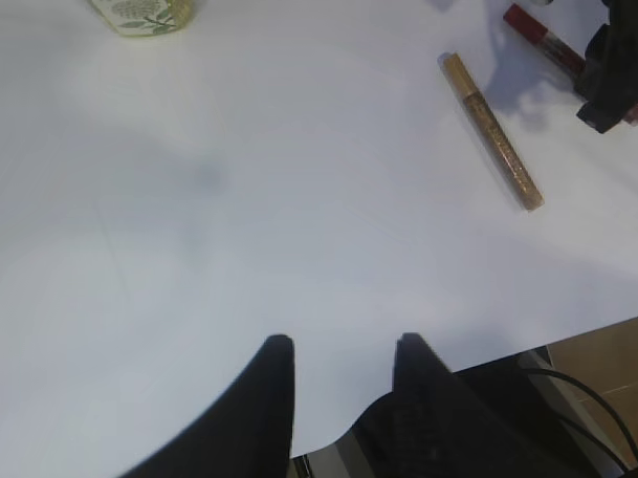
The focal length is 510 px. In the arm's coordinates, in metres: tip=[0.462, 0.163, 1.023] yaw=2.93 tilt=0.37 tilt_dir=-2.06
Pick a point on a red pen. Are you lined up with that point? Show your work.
Red pen: at (539, 36)
Spot straight below the gripper: (303, 274)
Error right in the image: about 0.172 m
Error up in the image: about 0.175 m
Image right, in the arm's axes = (cos(yaw), sin(yaw)) = (cos(2.93), sin(2.93)) = (-0.978, 0.210)
Image up, in the arm's axes = (-sin(yaw), cos(yaw)) = (-0.210, -0.978)
Move = error right * image right + error up * image up = 0.172 * (-0.978, 0.210) + 0.175 * (-0.210, -0.978) = (-0.205, -0.135) m
New position = tip + move = (0.462, 0.163) + (-0.205, -0.135) = (0.257, 0.028) m
Distance to move = sqrt((-0.205)^2 + (-0.135)^2) = 0.245 m
Lined up (within 0.02 m)? 0.245 >= 0.02, so no
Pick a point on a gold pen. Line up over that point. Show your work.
Gold pen: at (492, 130)
Spot straight below the gripper: (303, 274)
Error right in the image: about 0.137 m
Error up in the image: about 0.105 m
Image right, in the arm's axes = (cos(yaw), sin(yaw)) = (cos(2.93), sin(2.93)) = (-0.978, 0.210)
Image up, in the arm's axes = (-sin(yaw), cos(yaw)) = (-0.210, -0.978)
Move = error right * image right + error up * image up = 0.137 * (-0.978, 0.210) + 0.105 * (-0.210, -0.978) = (-0.156, -0.074) m
New position = tip + move = (0.462, 0.163) + (-0.156, -0.074) = (0.306, 0.089) m
Distance to move = sqrt((-0.156)^2 + (-0.074)^2) = 0.173 m
Lined up before the move (within 0.02 m)? 0.173 >= 0.02, so no
